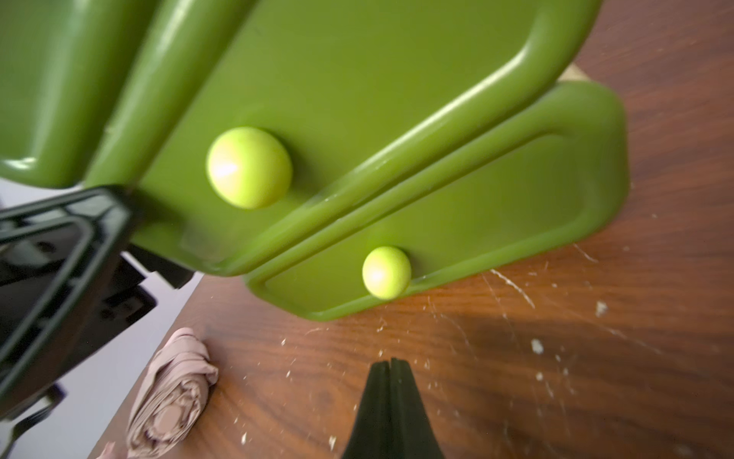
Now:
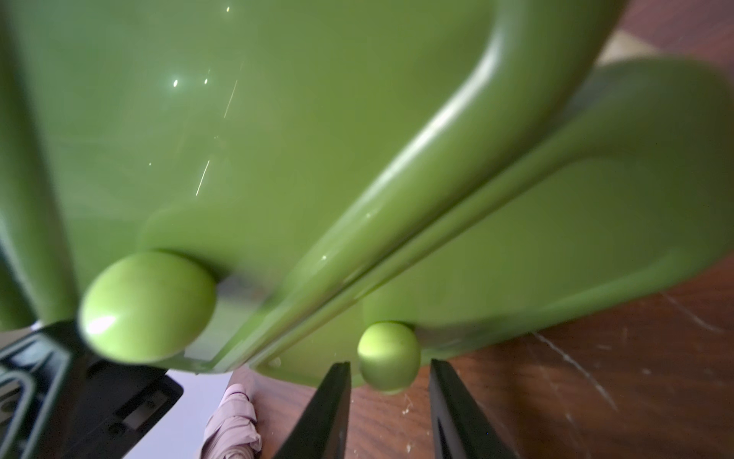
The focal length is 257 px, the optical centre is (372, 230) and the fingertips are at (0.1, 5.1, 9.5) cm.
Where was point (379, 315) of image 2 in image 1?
[383, 240]
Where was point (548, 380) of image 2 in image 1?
[494, 295]
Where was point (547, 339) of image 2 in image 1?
[497, 272]
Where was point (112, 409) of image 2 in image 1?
[101, 297]
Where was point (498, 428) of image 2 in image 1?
[454, 329]
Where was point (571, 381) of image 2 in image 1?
[509, 295]
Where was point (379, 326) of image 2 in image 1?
[383, 248]
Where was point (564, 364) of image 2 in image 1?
[506, 286]
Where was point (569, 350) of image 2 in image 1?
[511, 277]
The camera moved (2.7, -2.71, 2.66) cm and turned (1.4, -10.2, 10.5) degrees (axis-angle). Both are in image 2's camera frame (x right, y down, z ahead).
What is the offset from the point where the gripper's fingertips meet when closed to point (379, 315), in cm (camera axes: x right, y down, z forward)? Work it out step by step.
Match in image 1: (383, 240)
Lens distortion: small
Corrected for the turn = (383, 240) rotated by (-1.4, 10.2, -10.5) degrees = (432, 240)
Disparity in y = 240 − 315 = -75 px
Pixels from centre = 240 − 230 = 10 px
Depth = (focal length × move down − pixels from centre × move ahead) ÷ disparity = (257 × (-2.71) − 10 × 2.66) ÷ (-75) = (-696.47 − 26.6) ÷ (-75) = -723.07 ÷ (-75) = 9.6 cm
Right of the camera ≈ 0.3 cm
Down from the camera ≈ 3.0 cm
Offset = (right, down, depth) − fingertips = (0.3, 3.0, 9.6) − (0.1, 5.1, 9.5) = (0.2, -2.1, 0.1) cm
Between the fingers? no
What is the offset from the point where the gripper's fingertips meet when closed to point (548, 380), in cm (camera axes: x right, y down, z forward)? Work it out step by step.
Match in image 1: (494, 295)
Lens distortion: small
Corrected for the turn = (494, 295) rotated by (-1.4, 10.2, -10.5) degrees = (569, 279)
Disparity in y = 279 − 380 = -101 px
Pixels from centre = 279 − 230 = 49 px
Depth = (focal length × move down − pixels from centre × move ahead) ÷ disparity = (257 × (-2.71) − 49 × 2.66) ÷ (-101) = (-696.47 − 130.34) ÷ (-101) = -826.81 ÷ (-101) = 8.2 cm
Right of the camera ≈ 5.6 cm
Down from the camera ≈ 4.5 cm
Offset = (right, down, depth) − fingertips = (5.6, 4.5, 8.2) − (0.1, 5.1, 9.5) = (5.5, -0.6, -1.3) cm
Between the fingers? no
